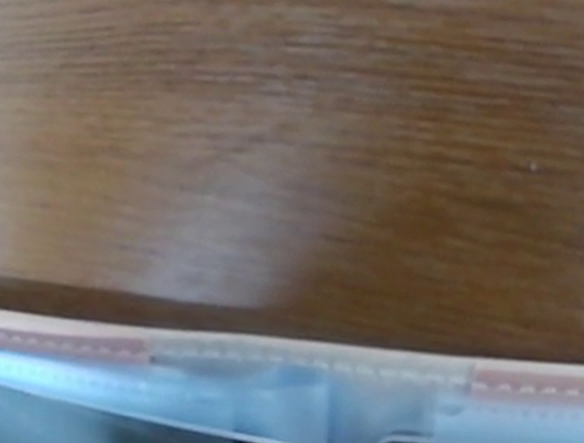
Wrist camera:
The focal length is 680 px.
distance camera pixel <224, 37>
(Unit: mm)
82 millimetres
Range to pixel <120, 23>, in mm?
85 millimetres
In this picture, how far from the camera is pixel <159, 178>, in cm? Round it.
9 centimetres
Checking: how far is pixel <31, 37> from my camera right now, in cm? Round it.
9 centimetres
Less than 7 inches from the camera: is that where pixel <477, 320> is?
Yes
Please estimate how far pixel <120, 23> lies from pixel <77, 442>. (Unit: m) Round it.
0.06 metres
